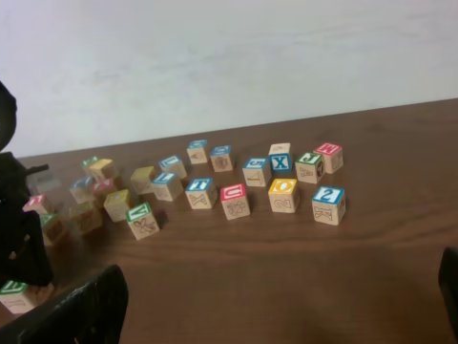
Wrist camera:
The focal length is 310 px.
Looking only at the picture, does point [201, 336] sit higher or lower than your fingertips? lower
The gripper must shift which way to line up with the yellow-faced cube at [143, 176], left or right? left
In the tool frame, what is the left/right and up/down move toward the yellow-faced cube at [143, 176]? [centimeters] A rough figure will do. 20 to the left, 13 down
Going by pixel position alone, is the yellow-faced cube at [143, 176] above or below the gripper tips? above
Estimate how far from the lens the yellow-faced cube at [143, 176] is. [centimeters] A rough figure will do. 47
